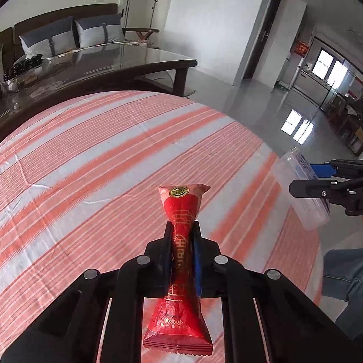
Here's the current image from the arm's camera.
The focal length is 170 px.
Q1. How far off is the spot at [90, 101] from whoever took this picture?
[A] 42 millimetres
[B] 169 millimetres
[C] 84 millimetres
[D] 340 millimetres
A1. [D]

Q2. What's the as-the-crow-flies distance from the spot at [152, 99] to the red crinkled snack wrapper at [180, 246]?
[A] 379 millimetres
[B] 93 millimetres
[C] 188 millimetres
A2. [A]

Q3. From the camera, how far is the red crinkled snack wrapper at [180, 246]?
[A] 427 millimetres
[B] 91 millimetres
[C] 197 millimetres
A3. [B]

Q4. Along the viewing direction, how far away is the spot at [152, 99]?
[A] 1438 millimetres
[B] 196 millimetres
[C] 739 millimetres
[D] 380 millimetres
A4. [D]

Q5. Is the spot at [81, 85] in excess of 200 millimetres from the lens?
[A] Yes
[B] No
A5. [A]

Q6. By what amount is the spot at [262, 86] deeper than the spot at [191, 198]?
[A] 2487 millimetres
[B] 4454 millimetres
A6. [A]

